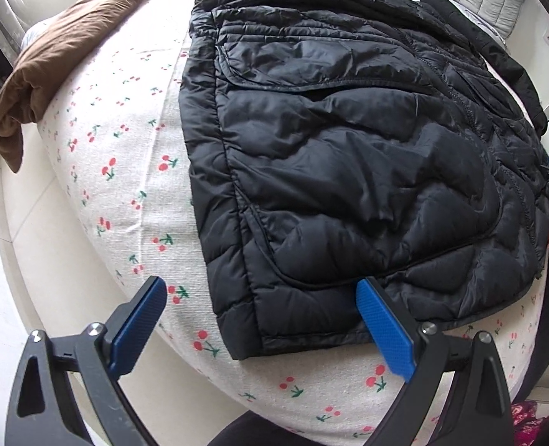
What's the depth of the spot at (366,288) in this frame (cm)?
10.4 cm.
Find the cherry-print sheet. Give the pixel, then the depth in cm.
(122,188), 14.7 cm
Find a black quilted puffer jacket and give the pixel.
(350,164)
